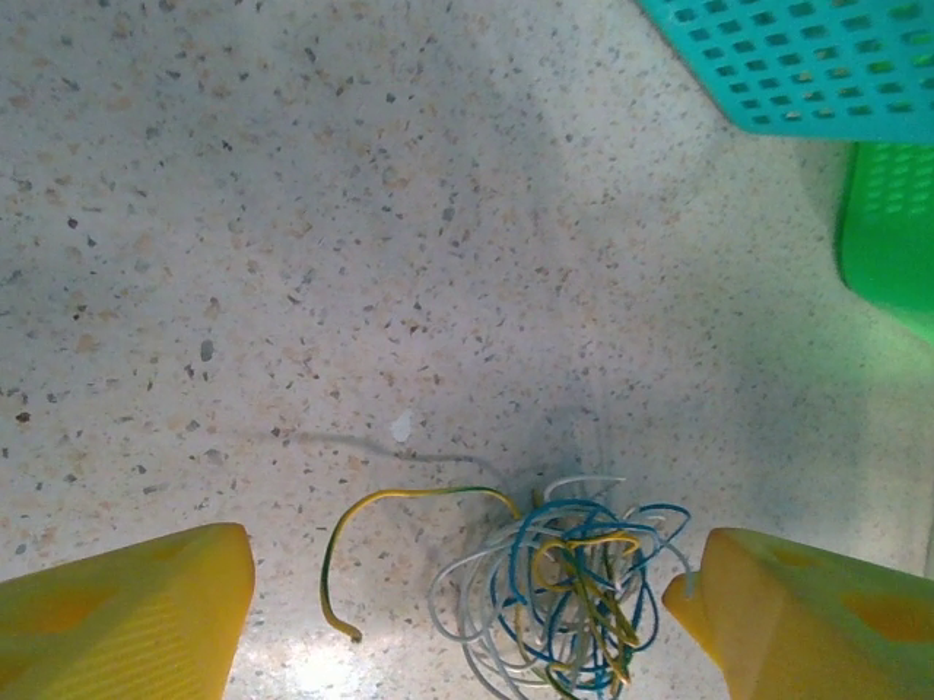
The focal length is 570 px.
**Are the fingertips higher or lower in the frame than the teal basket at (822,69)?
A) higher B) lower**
B)

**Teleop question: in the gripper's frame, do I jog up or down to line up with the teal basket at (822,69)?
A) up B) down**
A)

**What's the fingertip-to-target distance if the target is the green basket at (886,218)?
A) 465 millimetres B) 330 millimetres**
B)

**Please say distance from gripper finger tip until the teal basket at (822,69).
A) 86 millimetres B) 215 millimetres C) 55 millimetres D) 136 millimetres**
B)

